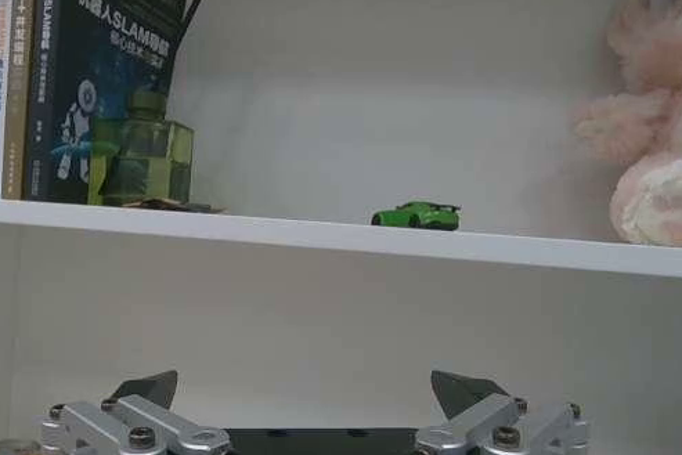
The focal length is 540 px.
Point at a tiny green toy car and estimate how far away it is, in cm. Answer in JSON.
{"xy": [415, 215], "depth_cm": 41.9}
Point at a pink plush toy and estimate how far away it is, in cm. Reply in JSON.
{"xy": [663, 126], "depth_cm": 45.1}
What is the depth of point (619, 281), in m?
0.555
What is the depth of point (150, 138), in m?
0.513
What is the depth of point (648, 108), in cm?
45.6
